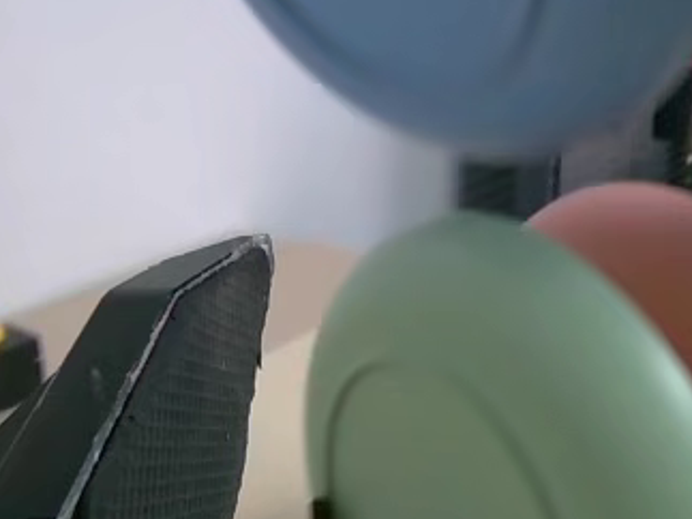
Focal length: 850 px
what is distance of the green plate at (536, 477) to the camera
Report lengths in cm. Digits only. 21.7
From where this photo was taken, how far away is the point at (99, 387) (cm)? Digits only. 7.0
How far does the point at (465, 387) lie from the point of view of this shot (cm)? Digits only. 23.6
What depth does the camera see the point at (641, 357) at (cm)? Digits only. 20.6
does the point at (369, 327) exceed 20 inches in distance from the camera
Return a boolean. False
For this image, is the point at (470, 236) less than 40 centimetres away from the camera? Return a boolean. True
